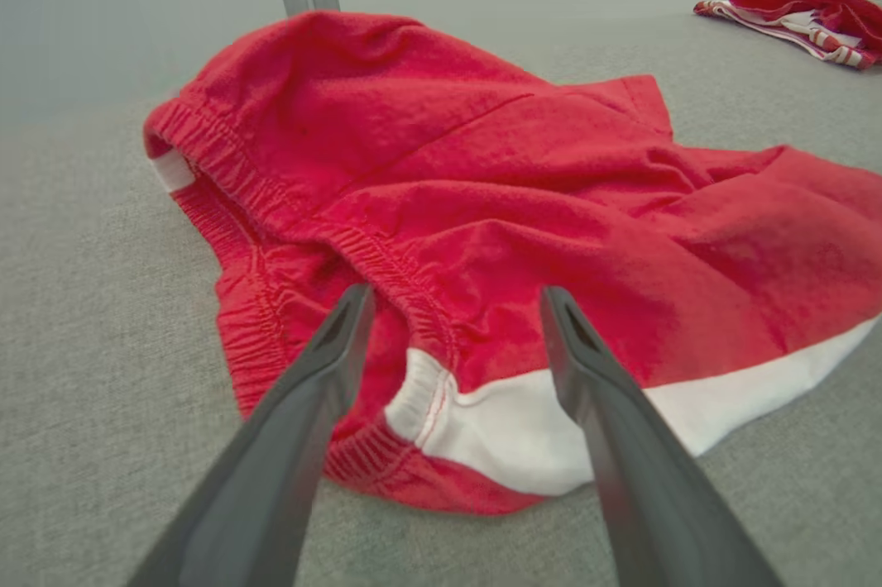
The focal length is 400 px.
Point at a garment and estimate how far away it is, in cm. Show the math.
Pixel: (372, 158)
Opposite edges: (181, 208), (835, 363)
Span in the image = √((835 − 181)² + (363 − 208)²) = 672 px
Actual span ≈ 26.5 cm
Depth = focal length × actual span / span in the image = 400 × 26.5 / 672 = 15.8 cm
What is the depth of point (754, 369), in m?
0.135
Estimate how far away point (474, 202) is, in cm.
14.2
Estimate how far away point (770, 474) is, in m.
0.124
